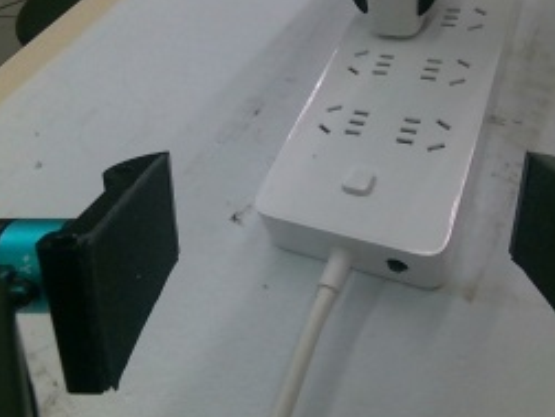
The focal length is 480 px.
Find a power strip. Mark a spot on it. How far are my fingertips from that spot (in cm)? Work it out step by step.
Where the fingertips would meet: at (342, 208), depth ≈ 11.4 cm
Power strip: at (364, 184), depth ≈ 20.4 cm
Ahead = object depth − fingertip depth = 20.4 − 11.4 = 9.0 cm
Right of the fingertips ≈ 1.7 cm
Down from the fingertips ≈ -0.4 cm
Straight-line distance = √(ahead² + right² + down²) = √(9.0² + 1.7² + (-0.4)²) = 9.2 cm
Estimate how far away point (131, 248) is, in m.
0.081
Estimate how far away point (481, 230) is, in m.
0.214
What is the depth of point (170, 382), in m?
0.204
